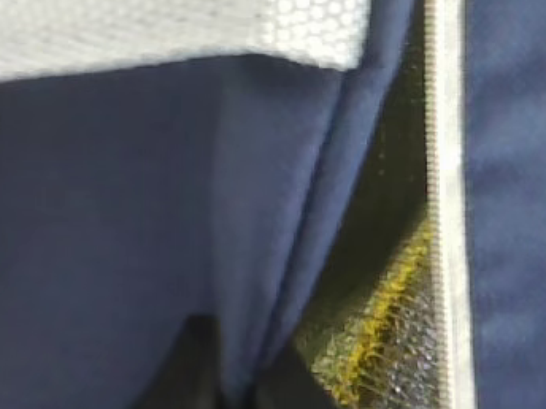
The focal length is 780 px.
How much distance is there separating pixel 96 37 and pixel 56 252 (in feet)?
0.158

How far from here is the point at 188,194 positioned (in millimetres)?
136

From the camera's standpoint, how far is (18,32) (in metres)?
0.116

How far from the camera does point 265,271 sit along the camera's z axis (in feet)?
0.364

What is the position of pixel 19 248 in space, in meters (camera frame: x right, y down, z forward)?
(-0.048, 0.008, 0.147)

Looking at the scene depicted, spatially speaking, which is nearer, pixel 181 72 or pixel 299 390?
pixel 299 390

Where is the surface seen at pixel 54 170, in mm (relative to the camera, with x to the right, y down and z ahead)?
(-41, -6, 144)

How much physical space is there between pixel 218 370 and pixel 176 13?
4.9 centimetres

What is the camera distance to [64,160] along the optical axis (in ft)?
0.468

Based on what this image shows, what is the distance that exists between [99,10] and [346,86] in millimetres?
37

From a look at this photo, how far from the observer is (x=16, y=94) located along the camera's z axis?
0.142m

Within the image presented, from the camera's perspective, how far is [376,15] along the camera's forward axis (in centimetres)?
10.6

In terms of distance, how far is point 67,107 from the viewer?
0.140 m

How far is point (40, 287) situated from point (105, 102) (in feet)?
0.124

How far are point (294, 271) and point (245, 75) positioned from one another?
0.030 meters

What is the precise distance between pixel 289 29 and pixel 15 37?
4.3cm

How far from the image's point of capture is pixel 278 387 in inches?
3.73

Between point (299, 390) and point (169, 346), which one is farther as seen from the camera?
point (169, 346)

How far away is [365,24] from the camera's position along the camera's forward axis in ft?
0.347

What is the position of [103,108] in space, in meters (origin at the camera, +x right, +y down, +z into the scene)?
(-0.030, -0.017, 0.138)
